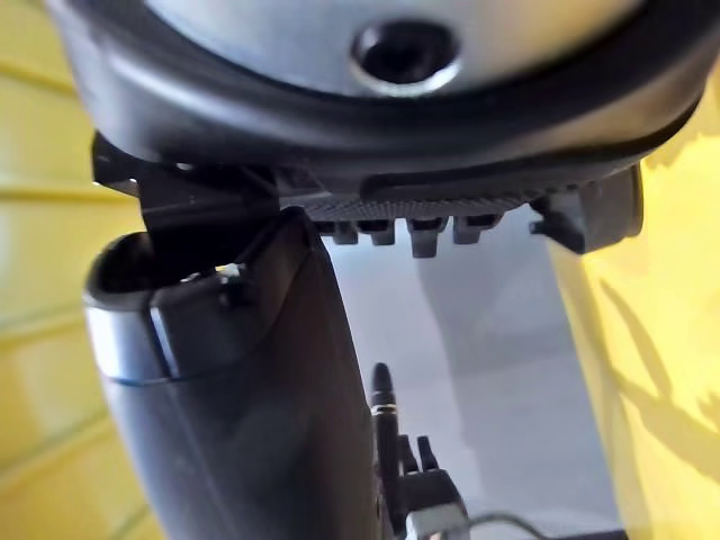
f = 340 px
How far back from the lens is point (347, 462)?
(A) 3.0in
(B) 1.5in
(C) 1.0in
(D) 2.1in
(A)
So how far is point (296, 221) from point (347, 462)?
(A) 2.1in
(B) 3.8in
(A)
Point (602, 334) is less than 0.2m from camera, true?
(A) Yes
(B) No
(B)
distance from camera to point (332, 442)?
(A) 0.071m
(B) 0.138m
(A)
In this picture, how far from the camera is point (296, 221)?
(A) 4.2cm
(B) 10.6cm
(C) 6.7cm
(C)
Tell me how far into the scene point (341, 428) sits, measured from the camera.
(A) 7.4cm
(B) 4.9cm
(A)
